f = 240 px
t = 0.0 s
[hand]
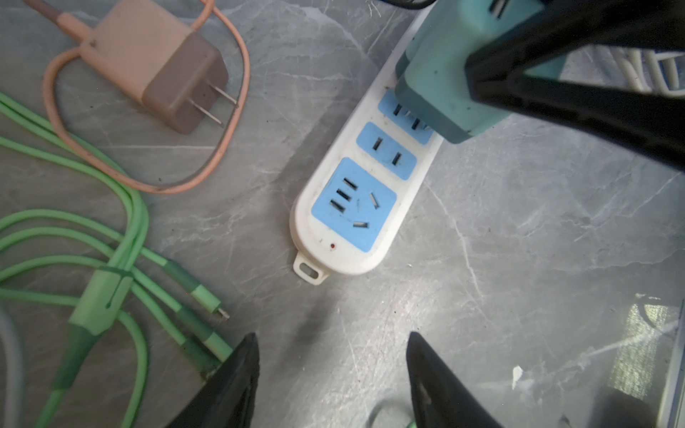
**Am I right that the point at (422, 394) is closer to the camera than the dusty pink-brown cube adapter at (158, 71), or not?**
Yes.

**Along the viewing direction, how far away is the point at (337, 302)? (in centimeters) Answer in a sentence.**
From the lens, the point at (337, 302) is about 13.7 cm away.

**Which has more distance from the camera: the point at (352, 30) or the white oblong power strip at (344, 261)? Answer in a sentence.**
Of the white oblong power strip at (344, 261) and the point at (352, 30), the camera is farther from the point at (352, 30).

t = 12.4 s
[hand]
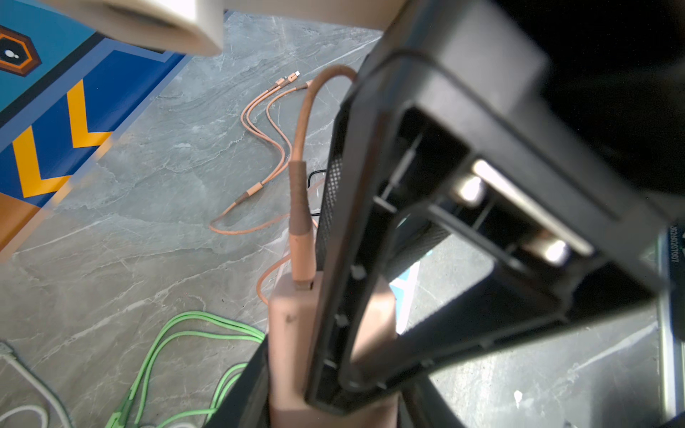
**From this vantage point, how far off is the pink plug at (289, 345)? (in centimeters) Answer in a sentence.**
The camera is separated from the pink plug at (289, 345) by 7.2 cm.

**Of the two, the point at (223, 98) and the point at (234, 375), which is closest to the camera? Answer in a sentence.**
Of the two, the point at (223, 98) and the point at (234, 375), the one nearest the camera is the point at (234, 375).

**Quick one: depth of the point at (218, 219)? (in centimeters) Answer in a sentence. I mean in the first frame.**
From where the picture was taken, the point at (218, 219) is about 12.9 cm away.

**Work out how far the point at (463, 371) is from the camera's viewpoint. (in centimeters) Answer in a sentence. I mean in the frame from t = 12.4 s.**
Along the camera's viewing axis, the point at (463, 371) is 24.1 cm out.

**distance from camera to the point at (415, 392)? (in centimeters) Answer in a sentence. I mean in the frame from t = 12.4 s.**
In camera coordinates, the point at (415, 392) has a depth of 7.1 cm.

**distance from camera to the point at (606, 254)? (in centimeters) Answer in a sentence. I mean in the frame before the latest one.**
The image puts the point at (606, 254) at a depth of 19.4 cm.

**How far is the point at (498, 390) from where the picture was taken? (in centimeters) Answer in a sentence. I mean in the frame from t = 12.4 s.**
The depth of the point at (498, 390) is 23.4 cm.

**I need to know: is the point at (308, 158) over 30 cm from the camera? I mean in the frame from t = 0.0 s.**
No.

